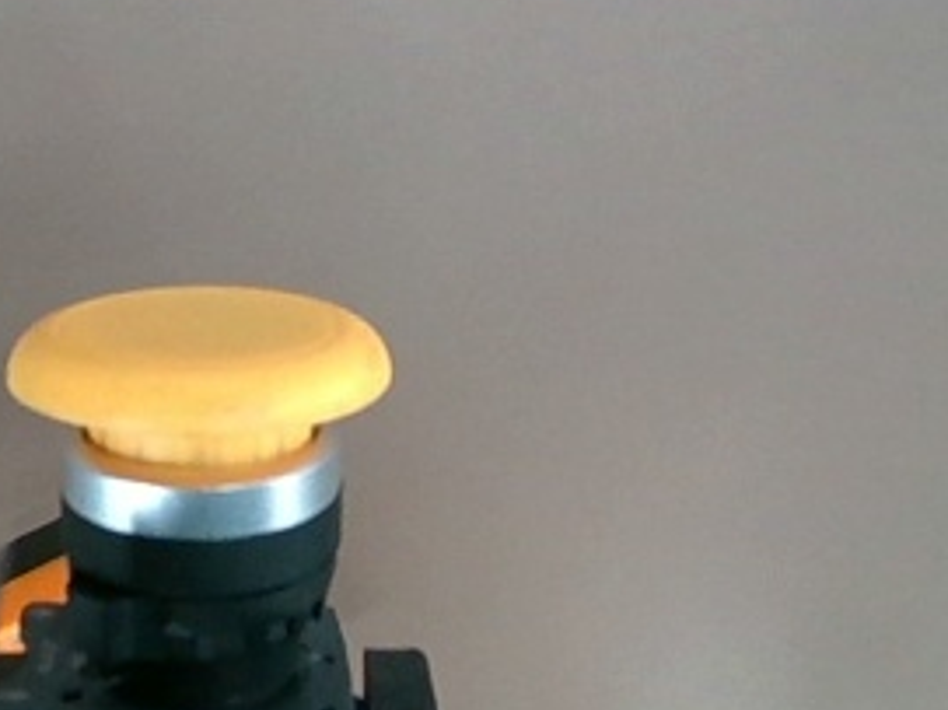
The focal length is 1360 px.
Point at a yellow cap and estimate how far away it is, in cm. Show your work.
Location: (187, 379)
Edge pixels: (8, 377), (386, 377)
Size in the image = 386 - 8 = 378 px
Actual size ~ 4.2 cm
Depth = focal length * actual size / size in the image = 1360 * 4.2 / 378 = 15.1 cm
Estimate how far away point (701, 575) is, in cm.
57.1
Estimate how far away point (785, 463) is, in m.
0.56
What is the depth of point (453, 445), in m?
0.54
